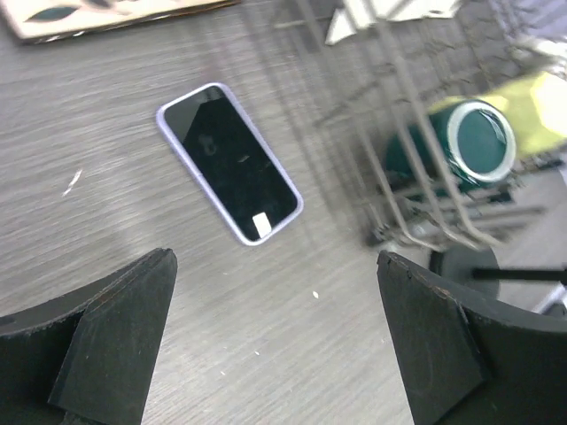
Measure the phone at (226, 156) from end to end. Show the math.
Physical size ~ 15.3 cm
Edge pixels: (185, 95), (277, 231)
Size in pixels = sqrt((277 - 185)**2 + (231 - 95)**2) = 164 px
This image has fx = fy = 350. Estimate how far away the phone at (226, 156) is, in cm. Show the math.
Depth = focal length * physical size / size in pixels = 350 * 15.3 / 164 = 32.7 cm
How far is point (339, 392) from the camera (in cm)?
34.5
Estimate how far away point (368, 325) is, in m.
0.372
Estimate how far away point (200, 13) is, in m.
0.347
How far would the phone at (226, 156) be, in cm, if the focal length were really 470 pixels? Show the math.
Depth = focal length * physical size / size in pixels = 470 * 15.3 / 164 = 43.8 cm
